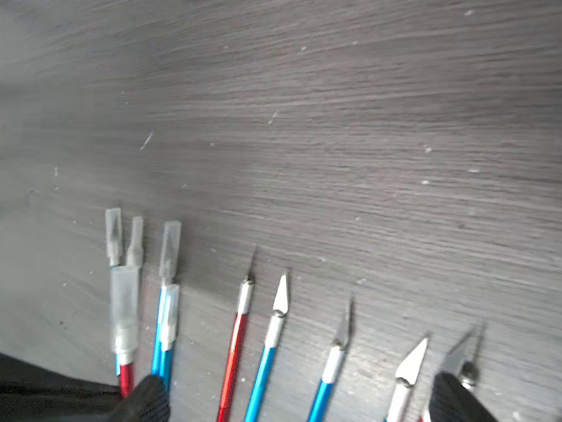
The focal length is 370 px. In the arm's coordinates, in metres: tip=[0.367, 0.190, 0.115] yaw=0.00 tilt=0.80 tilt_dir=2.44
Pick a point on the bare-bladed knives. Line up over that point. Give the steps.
Bare-bladed knives: pixel (258, 379)
Spot straight below the gripper: (442, 300)
Error right in the picture: about -0.113 m
Error up in the picture: about -0.065 m
Picture right, in the arm's axes = (cos(yaw), sin(yaw)) = (cos(0.00), sin(0.00)) = (1.000, 0.000)
Picture up, in the arm's axes = (-sin(yaw), cos(yaw)) = (0.000, 1.000)
Move = error right * picture right + error up * picture up = -0.113 * (1.000, 0.000) + (-0.065) * (0.000, 1.000) = (-0.113, -0.065) m
Target = tip + move = (0.367, 0.190) + (-0.113, -0.065) = (0.254, 0.125) m
Distance to move = sqrt((-0.113)^2 + (-0.065)^2) = 0.130 m
Lined up before the move (within 0.02 m)? 0.130 >= 0.02, so no
